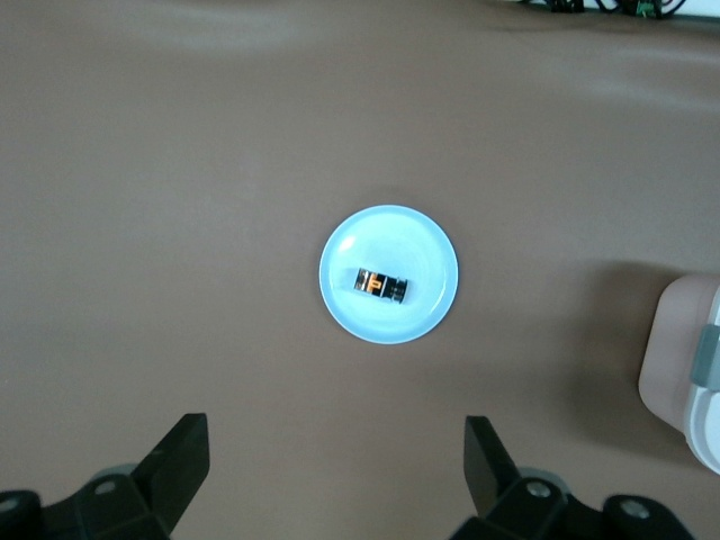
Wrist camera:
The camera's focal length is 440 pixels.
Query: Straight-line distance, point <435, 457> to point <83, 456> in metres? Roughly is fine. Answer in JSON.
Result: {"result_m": 0.51}
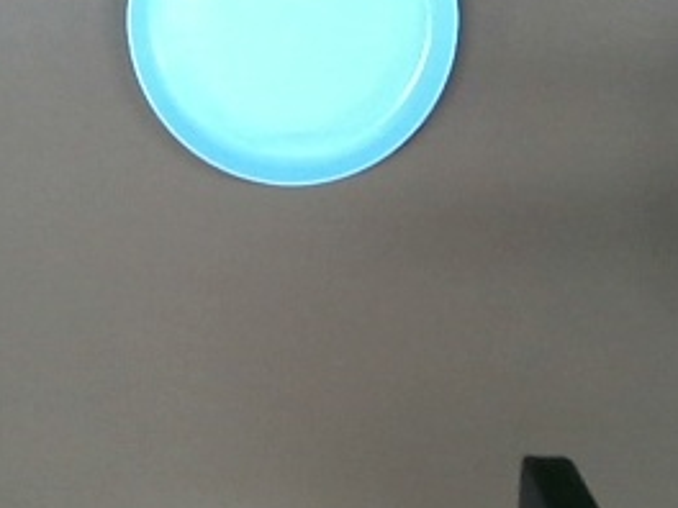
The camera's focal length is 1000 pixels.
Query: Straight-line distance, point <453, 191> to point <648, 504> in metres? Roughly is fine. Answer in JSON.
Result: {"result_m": 0.23}
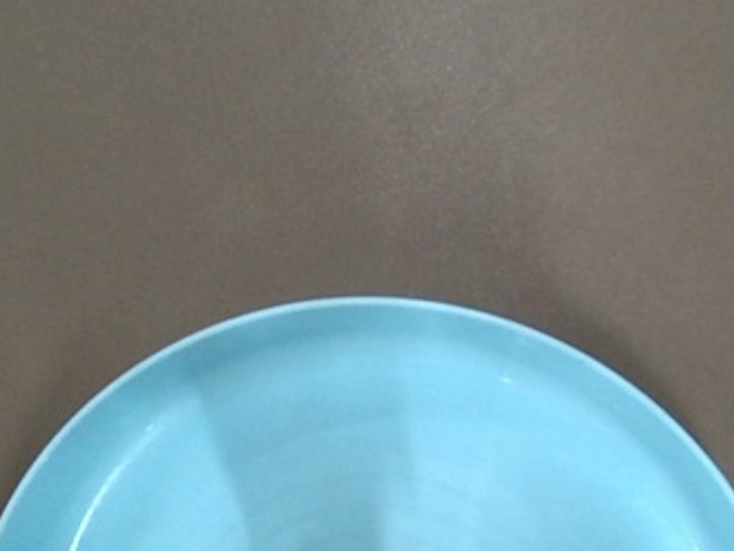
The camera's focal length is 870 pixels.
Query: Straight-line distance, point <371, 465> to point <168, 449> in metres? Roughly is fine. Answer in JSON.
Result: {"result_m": 0.05}
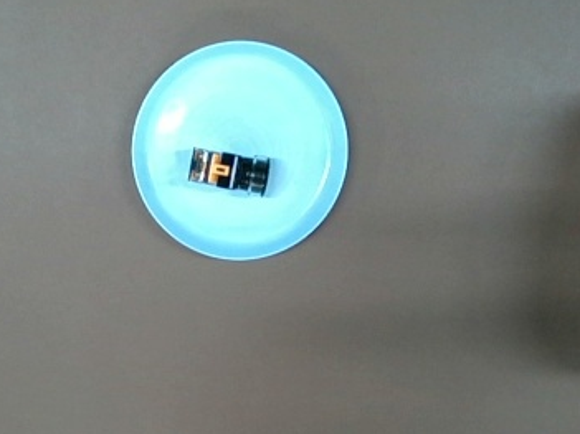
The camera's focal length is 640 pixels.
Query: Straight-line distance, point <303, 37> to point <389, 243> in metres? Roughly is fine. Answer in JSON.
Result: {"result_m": 0.20}
